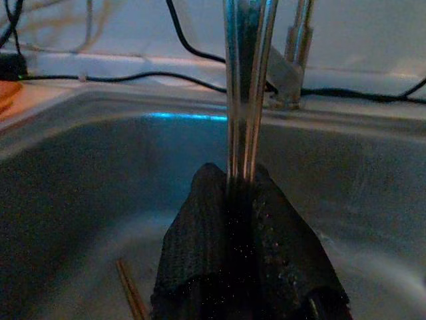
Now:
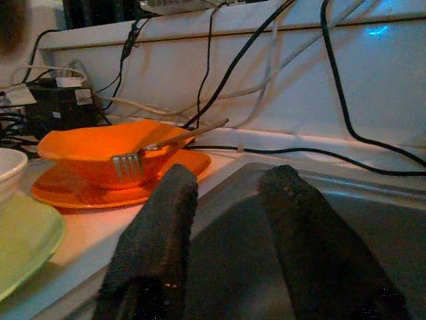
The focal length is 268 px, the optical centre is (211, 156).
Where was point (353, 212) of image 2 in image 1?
[197, 134]
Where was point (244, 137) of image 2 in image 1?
[87, 63]
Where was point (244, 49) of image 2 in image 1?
out of view
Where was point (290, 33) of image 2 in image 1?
out of view
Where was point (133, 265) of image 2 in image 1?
on the gripper
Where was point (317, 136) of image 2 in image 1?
[166, 58]
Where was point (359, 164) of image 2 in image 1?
[209, 85]
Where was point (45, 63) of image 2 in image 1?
out of view
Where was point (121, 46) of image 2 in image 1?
out of view
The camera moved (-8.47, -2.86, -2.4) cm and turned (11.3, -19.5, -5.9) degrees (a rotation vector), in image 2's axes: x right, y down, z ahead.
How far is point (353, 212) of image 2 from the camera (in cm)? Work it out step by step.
Match in image 1: (197, 134)
Lens distortion: small
Corrected for the turn = (197, 134) rotated by (-11.3, 19.5, 5.9) degrees = (290, 191)
Shift in x = 290 - 353 = -63 px
Pixels from centre = 290 - 211 = 79 px
Depth = (focal length · move right - pixels from centre · move ahead) / shift = (268 · (-8.47) - 79 · (-2.4)) / (-63) = (-2269.96 - (-189.6)) / (-63) = -2080.36 / (-63) = 33.0 cm
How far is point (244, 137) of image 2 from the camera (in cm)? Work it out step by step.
Match in image 1: (87, 63)
Lens distortion: small
Corrected for the turn = (87, 63) rotated by (-11.3, 19.5, 5.9) degrees = (195, 118)
Shift in x = 195 - 244 = -49 px
Pixels from centre = 195 - 211 = -16 px
Depth = (focal length · move right - pixels from centre · move ahead) / shift = (268 · (-8.47) - (-16) · (-2.4)) / (-49) = (-2269.96 - 38.4) / (-49) = -2308.36 / (-49) = 47.1 cm
